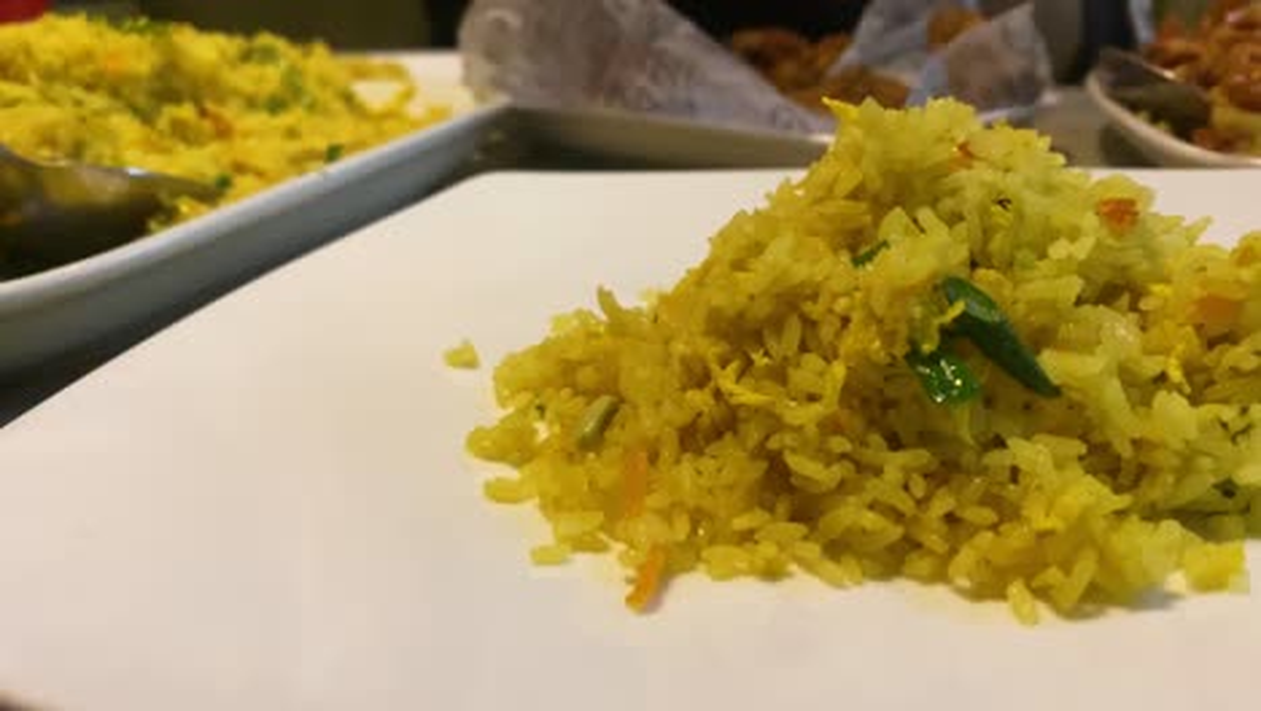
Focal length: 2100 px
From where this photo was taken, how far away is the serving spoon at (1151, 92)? Roughly 101.4 cm
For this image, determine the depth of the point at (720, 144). Roughly 100.2 cm
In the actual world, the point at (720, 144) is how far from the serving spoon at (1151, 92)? Roughly 21.0 cm
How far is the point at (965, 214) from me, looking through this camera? Roughly 65.6 cm
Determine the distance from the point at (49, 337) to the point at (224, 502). Roughly 16.7 cm
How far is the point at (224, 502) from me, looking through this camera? Roughly 62.8 cm
